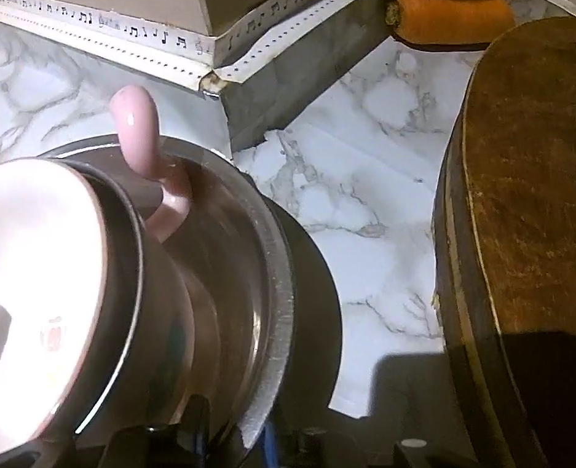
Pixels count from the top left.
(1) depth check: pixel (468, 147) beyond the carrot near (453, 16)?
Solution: no
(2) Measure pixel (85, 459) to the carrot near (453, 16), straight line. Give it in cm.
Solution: 33.2 cm
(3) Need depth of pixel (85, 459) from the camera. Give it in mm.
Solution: 76 mm
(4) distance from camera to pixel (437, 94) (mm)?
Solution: 289 mm
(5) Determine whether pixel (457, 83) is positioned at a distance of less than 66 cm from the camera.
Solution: yes
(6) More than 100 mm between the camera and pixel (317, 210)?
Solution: yes
